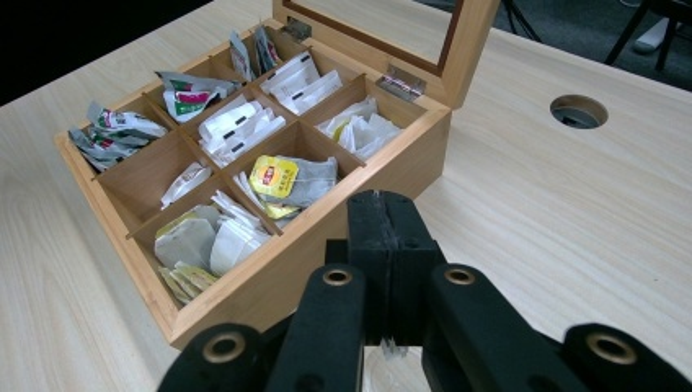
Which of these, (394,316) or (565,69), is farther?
(565,69)

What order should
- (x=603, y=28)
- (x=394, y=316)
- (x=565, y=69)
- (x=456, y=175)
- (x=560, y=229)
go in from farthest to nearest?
(x=603, y=28) → (x=565, y=69) → (x=456, y=175) → (x=560, y=229) → (x=394, y=316)

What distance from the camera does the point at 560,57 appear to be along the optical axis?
39.3 centimetres

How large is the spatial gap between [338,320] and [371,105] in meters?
0.254

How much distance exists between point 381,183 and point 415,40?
0.927ft

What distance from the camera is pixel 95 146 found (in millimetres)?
283

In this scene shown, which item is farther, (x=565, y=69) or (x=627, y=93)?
(x=565, y=69)

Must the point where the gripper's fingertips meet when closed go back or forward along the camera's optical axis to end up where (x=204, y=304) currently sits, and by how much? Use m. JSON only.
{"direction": "forward", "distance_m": 0.076}

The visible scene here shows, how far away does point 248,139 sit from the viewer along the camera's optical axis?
0.256 meters

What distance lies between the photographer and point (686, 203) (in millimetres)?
272

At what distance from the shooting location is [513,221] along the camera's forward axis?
0.280m

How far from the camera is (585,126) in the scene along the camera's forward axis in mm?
339

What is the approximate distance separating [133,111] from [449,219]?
0.286m

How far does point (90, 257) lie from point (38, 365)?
0.281 ft

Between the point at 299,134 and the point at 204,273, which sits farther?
the point at 299,134

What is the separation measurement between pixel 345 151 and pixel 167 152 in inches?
5.81

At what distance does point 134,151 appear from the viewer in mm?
284

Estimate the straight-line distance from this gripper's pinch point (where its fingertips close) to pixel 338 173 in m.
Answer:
0.151

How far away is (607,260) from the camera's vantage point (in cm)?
25.2

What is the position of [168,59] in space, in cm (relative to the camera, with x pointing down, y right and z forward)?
(-18.7, -24.3, 48.6)

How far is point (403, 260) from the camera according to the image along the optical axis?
0.259 ft

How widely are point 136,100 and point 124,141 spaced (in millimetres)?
53

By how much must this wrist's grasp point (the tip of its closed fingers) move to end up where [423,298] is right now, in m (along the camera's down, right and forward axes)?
(0.016, 0.009, -0.034)

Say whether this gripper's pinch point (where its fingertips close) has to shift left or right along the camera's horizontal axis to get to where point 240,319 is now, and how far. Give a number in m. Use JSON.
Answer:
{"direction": "left", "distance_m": 0.072}

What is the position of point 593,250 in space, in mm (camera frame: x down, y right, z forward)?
(40, 182, 258)

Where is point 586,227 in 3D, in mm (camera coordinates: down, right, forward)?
(25, 184, 269)

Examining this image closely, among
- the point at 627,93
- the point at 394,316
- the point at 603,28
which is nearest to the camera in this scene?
the point at 394,316
